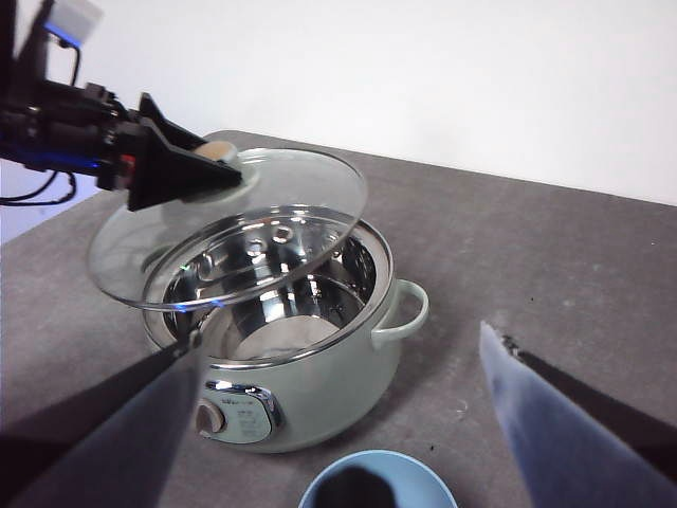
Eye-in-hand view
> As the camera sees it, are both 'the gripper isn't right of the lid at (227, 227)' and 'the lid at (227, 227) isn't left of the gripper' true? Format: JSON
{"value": "no"}
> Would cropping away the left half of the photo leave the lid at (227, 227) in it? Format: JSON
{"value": "no"}
